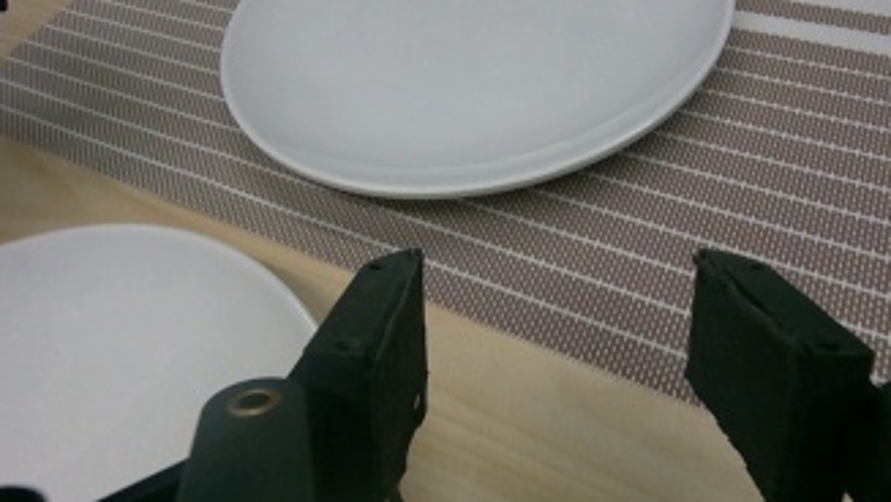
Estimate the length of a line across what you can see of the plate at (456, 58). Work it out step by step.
Real size ~ 18.4 cm
Edges: (222, 62), (712, 62)
Size in pixels = 712 - 222 = 490 px
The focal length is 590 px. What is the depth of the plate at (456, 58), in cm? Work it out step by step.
Depth = focal length * real size / size in pixels = 590 * 18.4 / 490 = 22.2 cm
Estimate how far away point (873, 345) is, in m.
0.158
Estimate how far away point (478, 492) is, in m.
0.151
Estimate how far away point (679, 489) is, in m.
0.145
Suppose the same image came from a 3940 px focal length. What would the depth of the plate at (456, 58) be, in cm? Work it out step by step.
Depth = focal length * real size / size in pixels = 3940 * 18.4 / 490 = 148.0 cm
